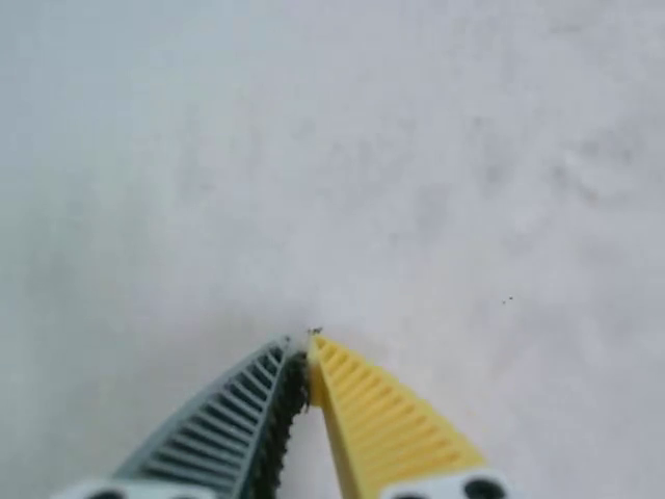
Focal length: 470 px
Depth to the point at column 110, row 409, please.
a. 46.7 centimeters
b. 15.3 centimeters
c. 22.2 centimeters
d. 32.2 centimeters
b
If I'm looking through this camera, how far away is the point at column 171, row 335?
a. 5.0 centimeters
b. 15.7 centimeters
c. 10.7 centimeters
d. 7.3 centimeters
b
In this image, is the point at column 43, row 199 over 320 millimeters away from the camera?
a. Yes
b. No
b
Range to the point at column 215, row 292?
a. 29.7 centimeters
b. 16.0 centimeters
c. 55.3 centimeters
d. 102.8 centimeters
b
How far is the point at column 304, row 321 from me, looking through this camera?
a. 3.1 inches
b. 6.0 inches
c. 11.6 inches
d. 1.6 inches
b
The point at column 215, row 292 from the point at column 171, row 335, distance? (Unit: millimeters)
20 millimeters
